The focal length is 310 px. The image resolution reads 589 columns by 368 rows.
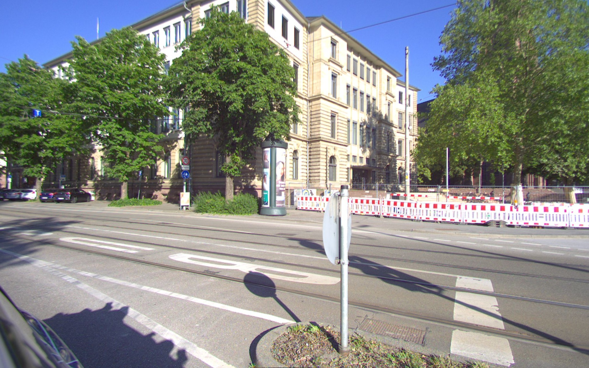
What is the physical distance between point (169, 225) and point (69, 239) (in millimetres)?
4053

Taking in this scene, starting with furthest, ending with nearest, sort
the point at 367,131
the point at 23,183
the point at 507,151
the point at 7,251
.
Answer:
the point at 23,183, the point at 367,131, the point at 507,151, the point at 7,251

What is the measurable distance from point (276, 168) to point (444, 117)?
17.5m

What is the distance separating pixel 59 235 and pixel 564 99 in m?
31.3

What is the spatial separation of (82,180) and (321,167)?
3103cm

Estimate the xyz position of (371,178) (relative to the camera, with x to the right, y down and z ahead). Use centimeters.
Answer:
(1126, -62, 4238)

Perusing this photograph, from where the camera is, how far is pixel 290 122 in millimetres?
20103

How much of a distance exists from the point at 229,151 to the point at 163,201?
50.4 ft

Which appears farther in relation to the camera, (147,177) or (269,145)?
(147,177)

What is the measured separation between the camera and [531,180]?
78087 mm

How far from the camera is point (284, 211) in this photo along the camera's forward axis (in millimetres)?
18367

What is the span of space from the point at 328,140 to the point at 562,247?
2547cm

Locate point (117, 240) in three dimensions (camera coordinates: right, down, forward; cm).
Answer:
(-513, 167, 910)

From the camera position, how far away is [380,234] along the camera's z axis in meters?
11.1

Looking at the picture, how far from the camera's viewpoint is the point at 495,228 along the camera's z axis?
1402 cm

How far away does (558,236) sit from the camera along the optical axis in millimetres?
10934

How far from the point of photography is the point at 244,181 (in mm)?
26139

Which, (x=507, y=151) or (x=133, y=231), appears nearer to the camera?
(x=133, y=231)

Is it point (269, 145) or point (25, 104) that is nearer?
point (269, 145)

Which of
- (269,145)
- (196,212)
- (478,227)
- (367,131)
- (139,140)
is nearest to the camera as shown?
(478,227)

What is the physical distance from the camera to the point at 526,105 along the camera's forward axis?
24662 millimetres

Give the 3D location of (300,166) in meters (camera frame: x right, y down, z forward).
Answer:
(1.14, -1.71, 32.82)

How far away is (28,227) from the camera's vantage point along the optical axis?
12.0m
